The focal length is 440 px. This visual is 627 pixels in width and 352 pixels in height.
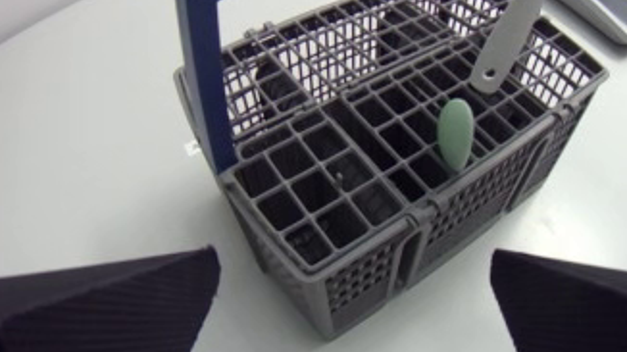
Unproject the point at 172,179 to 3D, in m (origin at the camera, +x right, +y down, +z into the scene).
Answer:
(-0.115, 0.004, 0.341)

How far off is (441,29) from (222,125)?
151 mm

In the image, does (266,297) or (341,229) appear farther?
(266,297)

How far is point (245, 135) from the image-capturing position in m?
0.200

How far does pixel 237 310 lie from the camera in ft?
0.904

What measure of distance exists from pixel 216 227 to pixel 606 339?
27.9 centimetres

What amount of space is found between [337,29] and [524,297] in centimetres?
19.1

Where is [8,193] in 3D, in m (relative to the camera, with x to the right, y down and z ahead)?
(-0.294, 0.021, 0.345)

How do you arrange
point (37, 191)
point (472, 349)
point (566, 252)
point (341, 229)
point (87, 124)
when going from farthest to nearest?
point (87, 124)
point (37, 191)
point (566, 252)
point (472, 349)
point (341, 229)

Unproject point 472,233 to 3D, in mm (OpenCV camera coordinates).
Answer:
(102, 38, 268)

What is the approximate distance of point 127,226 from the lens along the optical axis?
1.045 ft

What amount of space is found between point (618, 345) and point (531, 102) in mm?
174

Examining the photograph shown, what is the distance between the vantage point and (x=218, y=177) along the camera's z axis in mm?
195

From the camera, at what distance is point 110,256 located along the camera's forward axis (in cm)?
30.4

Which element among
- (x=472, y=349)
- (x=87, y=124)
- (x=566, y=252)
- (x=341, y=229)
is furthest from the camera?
(x=87, y=124)

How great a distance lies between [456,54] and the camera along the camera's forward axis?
22.4 cm

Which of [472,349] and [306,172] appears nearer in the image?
[306,172]

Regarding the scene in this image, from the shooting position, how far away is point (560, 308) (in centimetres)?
8.1

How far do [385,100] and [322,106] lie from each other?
3.3cm

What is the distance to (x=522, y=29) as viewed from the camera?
18.3 cm

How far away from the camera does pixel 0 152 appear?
377 mm

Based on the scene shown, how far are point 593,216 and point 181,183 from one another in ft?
1.072

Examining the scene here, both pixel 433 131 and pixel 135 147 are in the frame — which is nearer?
pixel 433 131
